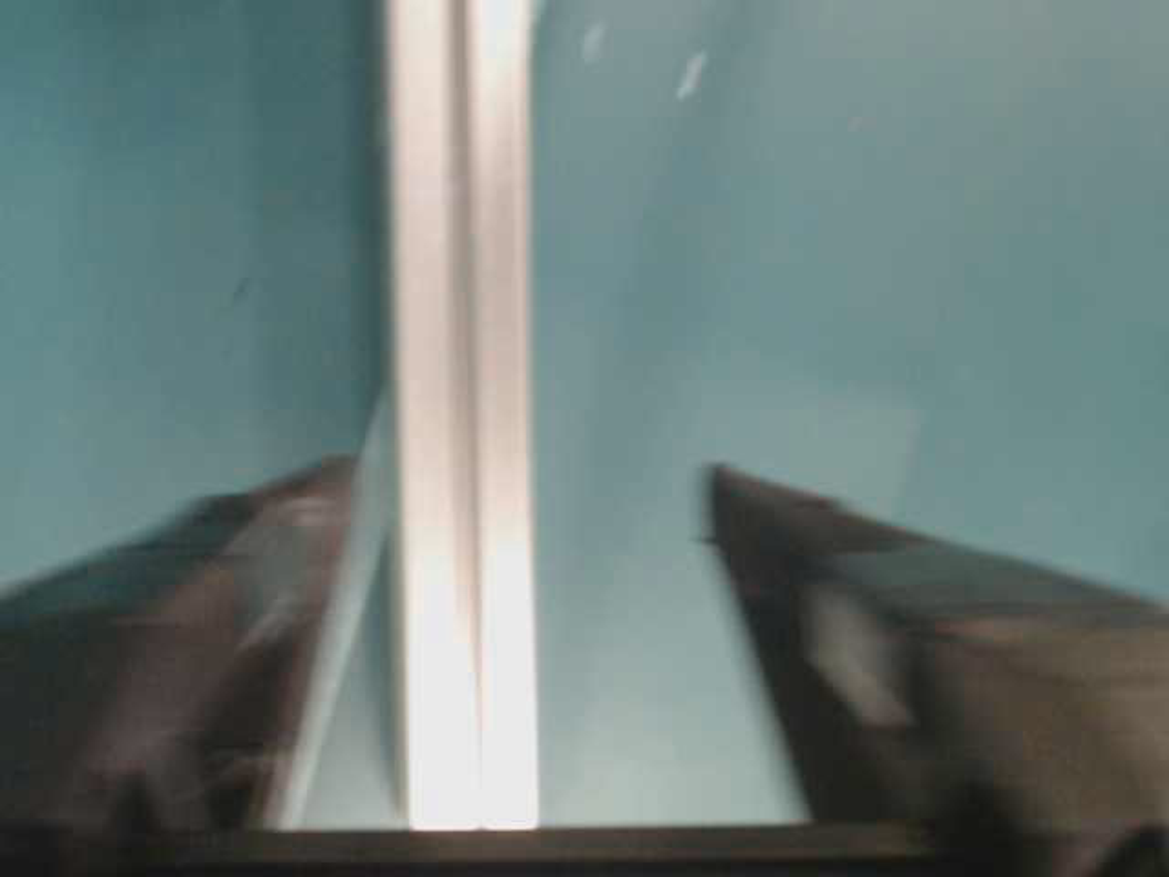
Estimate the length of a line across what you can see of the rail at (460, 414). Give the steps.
Physical span ≈ 3.6 cm
Edges: (397, 415), (530, 414)
Span in pixels = √((530 - 397)² + (415 - 414)²) = 133 px
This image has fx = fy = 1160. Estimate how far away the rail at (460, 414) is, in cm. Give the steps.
Distance = focal length · physical span / span in pixels = 1160 · 3.6 / 133 = 31.4 cm
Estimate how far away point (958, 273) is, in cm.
34.3
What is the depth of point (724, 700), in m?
0.34
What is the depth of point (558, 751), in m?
0.34
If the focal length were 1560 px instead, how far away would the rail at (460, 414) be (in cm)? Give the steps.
Distance = focal length · physical span / span in pixels = 1560 · 3.6 / 133 = 42.2 cm
